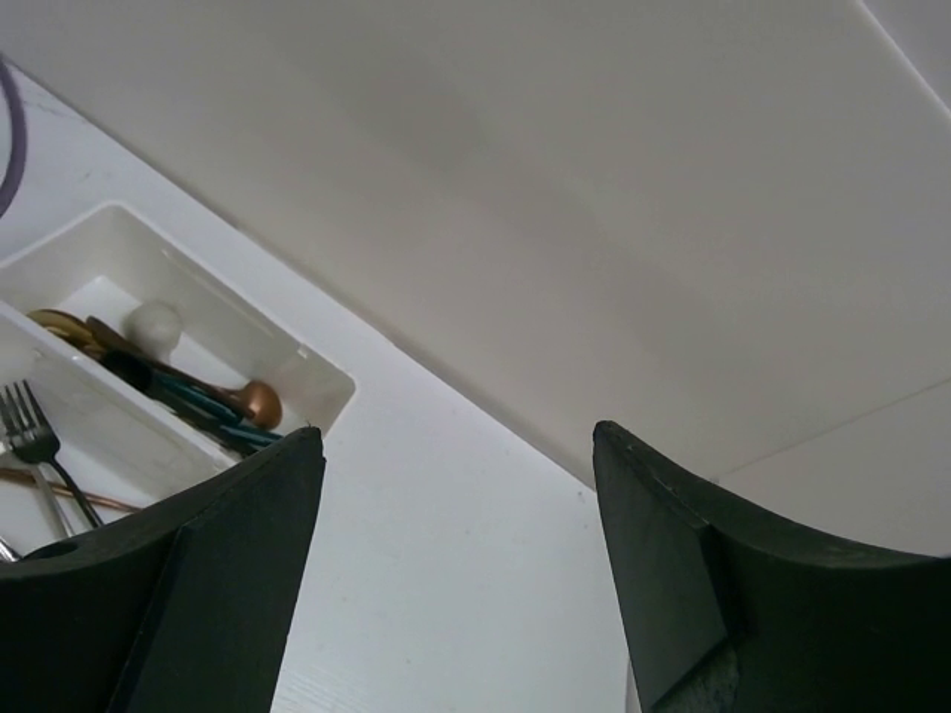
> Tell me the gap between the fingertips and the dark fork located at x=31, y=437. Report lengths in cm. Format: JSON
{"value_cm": 43.2}
